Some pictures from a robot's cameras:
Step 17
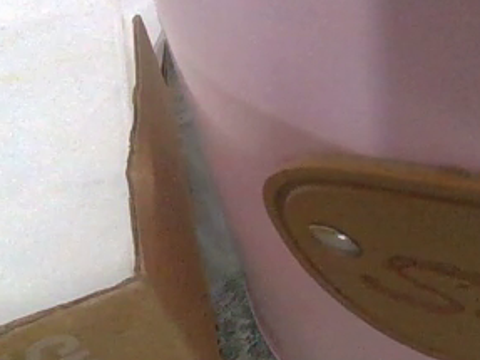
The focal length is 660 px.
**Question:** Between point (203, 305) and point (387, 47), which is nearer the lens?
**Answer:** point (387, 47)

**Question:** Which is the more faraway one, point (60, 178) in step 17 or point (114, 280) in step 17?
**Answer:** point (60, 178) in step 17

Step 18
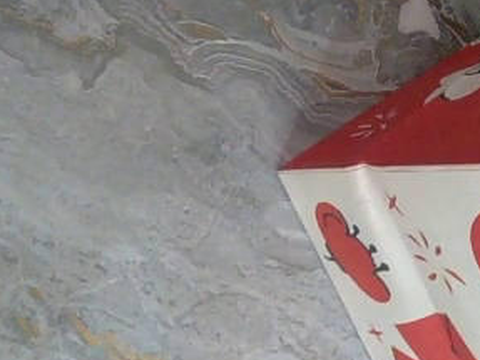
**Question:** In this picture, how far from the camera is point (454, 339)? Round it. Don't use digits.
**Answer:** nineteen centimetres

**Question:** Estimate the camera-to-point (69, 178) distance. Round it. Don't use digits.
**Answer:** twenty centimetres

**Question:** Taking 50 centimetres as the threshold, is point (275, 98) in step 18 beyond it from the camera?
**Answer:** no

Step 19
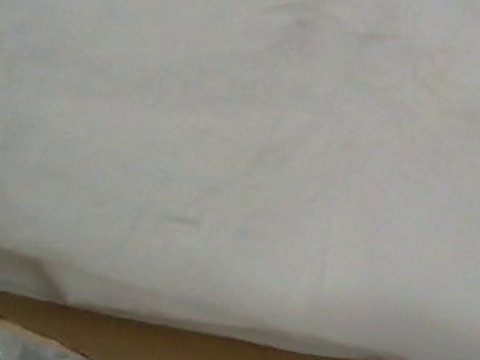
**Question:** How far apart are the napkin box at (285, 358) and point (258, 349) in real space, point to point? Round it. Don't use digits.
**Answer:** one centimetre

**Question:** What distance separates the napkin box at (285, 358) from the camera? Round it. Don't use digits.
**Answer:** twenty-one centimetres

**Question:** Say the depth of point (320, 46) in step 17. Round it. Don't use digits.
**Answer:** five centimetres

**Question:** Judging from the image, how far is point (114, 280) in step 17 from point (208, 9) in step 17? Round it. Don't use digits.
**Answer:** six centimetres

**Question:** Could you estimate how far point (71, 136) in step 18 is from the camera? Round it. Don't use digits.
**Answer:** twenty centimetres

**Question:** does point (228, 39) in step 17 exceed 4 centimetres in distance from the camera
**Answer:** yes

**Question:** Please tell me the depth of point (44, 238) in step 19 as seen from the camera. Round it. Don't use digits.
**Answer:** eighteen centimetres

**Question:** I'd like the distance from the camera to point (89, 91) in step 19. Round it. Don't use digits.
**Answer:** eighteen centimetres

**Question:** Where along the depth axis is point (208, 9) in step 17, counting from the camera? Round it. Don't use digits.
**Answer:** six centimetres

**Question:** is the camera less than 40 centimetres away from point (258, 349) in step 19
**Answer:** yes

